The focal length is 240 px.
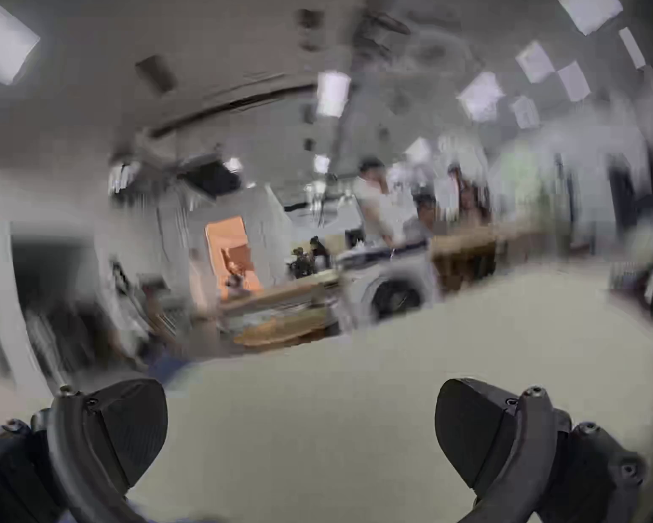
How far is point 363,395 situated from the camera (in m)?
0.476

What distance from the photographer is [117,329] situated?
128.10 inches

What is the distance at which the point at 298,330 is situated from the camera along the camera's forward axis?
1550 millimetres

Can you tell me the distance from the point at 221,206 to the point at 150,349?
4.418 metres

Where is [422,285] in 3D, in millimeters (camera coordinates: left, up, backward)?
(-607, -148, -1445)

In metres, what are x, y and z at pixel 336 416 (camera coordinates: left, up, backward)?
(-0.027, -0.309, -0.423)

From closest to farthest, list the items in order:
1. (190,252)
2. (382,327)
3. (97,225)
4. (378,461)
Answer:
(378,461), (382,327), (97,225), (190,252)

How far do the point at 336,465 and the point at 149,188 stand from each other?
6.179 m

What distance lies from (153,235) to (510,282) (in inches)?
268.64

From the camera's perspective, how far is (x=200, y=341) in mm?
3597

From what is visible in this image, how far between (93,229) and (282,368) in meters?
5.164

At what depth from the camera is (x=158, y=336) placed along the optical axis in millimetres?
2930

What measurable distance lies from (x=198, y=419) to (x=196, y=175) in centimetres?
546.0

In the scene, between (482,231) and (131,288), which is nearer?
(482,231)

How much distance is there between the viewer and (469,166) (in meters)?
5.711

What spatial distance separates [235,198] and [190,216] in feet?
4.583

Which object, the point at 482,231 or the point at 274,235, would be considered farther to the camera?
the point at 274,235

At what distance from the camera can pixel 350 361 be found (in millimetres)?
659

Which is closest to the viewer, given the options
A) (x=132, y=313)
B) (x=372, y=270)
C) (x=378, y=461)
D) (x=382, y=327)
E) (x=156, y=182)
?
(x=378, y=461)

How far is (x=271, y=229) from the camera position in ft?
20.589

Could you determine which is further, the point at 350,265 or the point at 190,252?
the point at 190,252

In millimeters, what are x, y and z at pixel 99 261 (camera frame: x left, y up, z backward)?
(4318, 10, -3246)

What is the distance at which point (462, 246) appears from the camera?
57.93 inches
